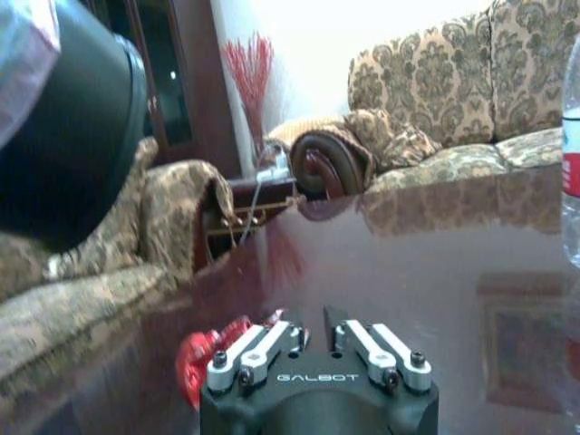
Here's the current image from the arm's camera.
Question: What's the distance to the spot at pixel (236,188) from the camera position? No need to be exact. Tell me briefly.
Answer: The camera is 175 cm from the spot at pixel (236,188).

Question: Checking: how far is the spot at pixel (236,188) from the spot at pixel (235,182)? No need to be exact. Tell me briefly.
Answer: Around 10 cm, point to point.

Question: Kindly provide the distance between the spot at pixel (178,245) and the spot at pixel (132,334). No need to be exact. Tell me briefly.
Answer: It's about 69 cm.

Question: Now find how far the spot at pixel (472,362) is from the spot at pixel (68,314). No need to be exact. Tell me briefly.
Answer: 88 cm or so.

Question: the spot at pixel (132,334) further than 60 cm from cam
Answer: no

Question: Range to the spot at pixel (178,245)? No need to be exact. Tell me briefly.
Answer: Approximately 104 cm.

Question: For this image, determine the depth of the spot at pixel (44,409). No need to be exact. Tell me briefly.
Answer: I'd estimate 29 cm.

Question: does the spot at pixel (472,362) sit further than 10 cm away from the lens
Answer: yes

